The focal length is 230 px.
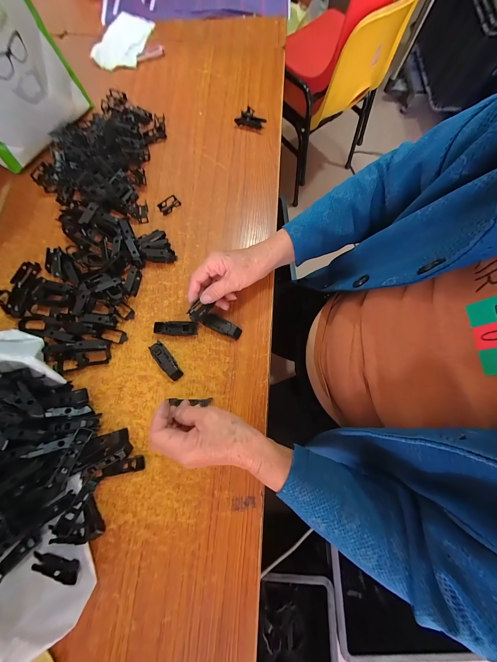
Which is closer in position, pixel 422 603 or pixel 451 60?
pixel 422 603

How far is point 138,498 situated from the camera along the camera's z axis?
312 millimetres

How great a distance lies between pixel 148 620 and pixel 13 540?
0.19 metres

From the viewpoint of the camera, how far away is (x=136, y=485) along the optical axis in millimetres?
316

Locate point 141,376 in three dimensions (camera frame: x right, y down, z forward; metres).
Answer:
(-0.166, 0.070, 0.350)

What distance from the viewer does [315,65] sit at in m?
0.67

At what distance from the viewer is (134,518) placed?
306 millimetres

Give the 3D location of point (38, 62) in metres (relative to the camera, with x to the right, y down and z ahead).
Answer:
(-0.326, -0.417, 0.352)

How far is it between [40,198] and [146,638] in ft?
2.25

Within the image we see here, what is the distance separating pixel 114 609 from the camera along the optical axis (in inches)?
11.09

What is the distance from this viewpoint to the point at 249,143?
0.45 metres

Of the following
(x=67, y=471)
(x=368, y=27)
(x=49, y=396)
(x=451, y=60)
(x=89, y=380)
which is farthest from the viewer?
(x=451, y=60)

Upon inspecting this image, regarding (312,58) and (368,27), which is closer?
(368,27)

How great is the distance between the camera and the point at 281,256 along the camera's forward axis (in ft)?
1.07

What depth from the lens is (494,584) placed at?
0.542ft

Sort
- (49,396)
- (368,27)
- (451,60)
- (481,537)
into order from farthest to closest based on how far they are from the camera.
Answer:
(451,60) > (368,27) > (49,396) > (481,537)

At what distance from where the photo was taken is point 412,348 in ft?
0.73

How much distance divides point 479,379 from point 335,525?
19.2 centimetres

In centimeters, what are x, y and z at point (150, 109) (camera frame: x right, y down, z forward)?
(-23.4, -53.2, 54.3)

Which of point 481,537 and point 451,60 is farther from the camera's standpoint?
point 451,60

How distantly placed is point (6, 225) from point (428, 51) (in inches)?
66.70

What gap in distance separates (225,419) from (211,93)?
643 millimetres

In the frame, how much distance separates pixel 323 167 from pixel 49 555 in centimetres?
154.1
